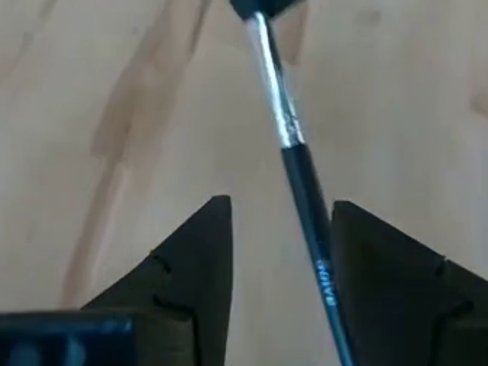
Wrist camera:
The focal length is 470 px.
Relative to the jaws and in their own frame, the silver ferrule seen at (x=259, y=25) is 0.006 m to the left, 0.040 m up and 0.035 m forward.
